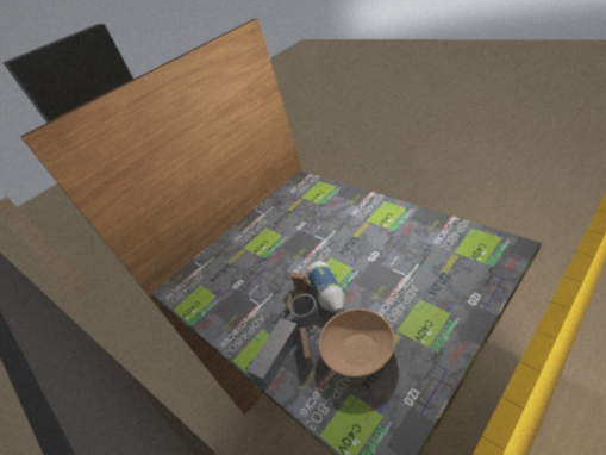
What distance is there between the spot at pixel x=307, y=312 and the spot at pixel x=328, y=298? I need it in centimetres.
9
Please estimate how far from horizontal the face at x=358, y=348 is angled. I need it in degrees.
0
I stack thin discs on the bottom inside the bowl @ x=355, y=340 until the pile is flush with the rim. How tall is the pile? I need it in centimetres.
4
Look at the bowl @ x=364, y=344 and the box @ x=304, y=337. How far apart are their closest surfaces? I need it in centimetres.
3
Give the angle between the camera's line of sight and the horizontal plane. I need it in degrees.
40
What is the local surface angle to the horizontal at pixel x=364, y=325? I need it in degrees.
38
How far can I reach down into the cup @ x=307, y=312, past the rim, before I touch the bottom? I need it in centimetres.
5
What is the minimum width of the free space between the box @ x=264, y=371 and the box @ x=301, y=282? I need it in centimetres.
13
